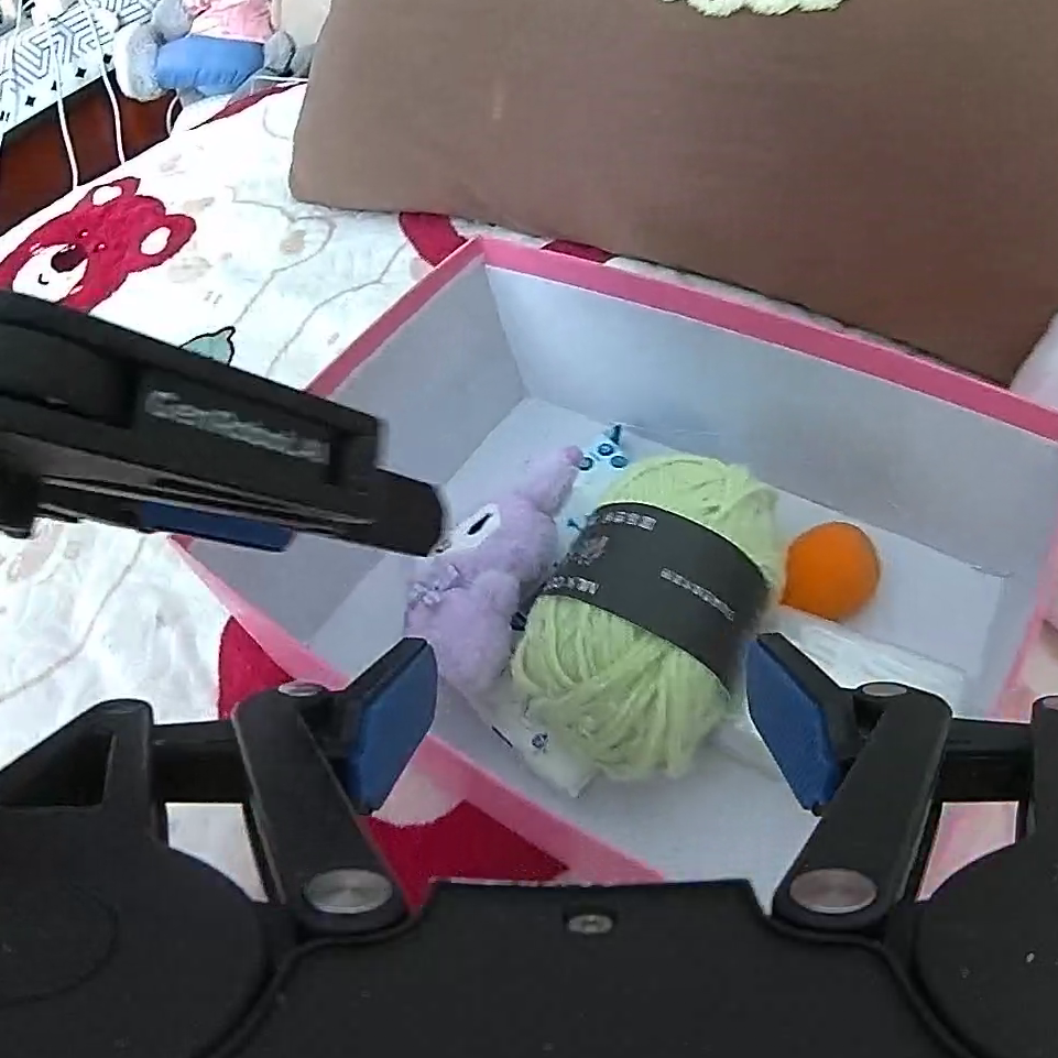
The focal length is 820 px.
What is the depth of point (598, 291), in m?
0.340
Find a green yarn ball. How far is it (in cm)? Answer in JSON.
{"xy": [611, 688], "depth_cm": 24.2}
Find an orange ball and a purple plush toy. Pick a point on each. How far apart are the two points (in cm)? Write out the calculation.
Orange ball: at (831, 564), depth ~ 29.9 cm
Purple plush toy: at (495, 554), depth ~ 29.0 cm
Gap across the image ~ 12.5 cm
Depth gap = 29.9 - 29.0 = 0.9 cm
Distance = sqrt(gap across the image**2 + depth gap**2) = sqrt(12.5**2 + 0.9**2) = 12.5 cm
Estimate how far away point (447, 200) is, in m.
0.529
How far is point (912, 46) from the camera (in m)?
0.303
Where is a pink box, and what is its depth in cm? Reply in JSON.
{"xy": [514, 350], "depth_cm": 39.5}
